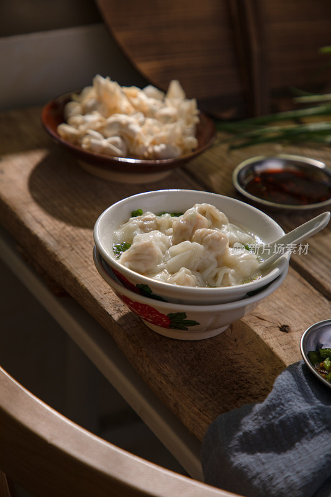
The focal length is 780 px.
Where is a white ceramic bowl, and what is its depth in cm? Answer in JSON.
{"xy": [183, 204], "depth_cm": 67.5}
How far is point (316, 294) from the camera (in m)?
0.719
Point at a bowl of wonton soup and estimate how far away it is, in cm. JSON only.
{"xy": [187, 245], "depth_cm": 59.3}
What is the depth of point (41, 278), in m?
0.798
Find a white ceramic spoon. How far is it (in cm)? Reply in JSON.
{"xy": [292, 239], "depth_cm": 61.6}
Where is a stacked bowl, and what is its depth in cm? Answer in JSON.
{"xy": [185, 299], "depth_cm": 57.8}
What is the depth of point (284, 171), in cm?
87.9
